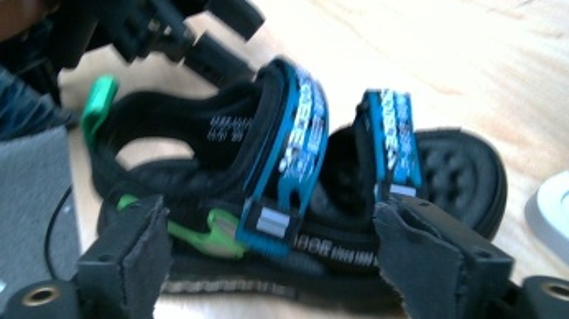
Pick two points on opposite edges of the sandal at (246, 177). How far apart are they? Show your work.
True span ≈ 16.6 cm
Endpoints: (92, 164), (503, 201)
Span in pixels = √((503 - 92)² + (201 - 164)²) = 413 px
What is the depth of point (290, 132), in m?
0.120
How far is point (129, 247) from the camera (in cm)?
7.2
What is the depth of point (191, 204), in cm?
12.8
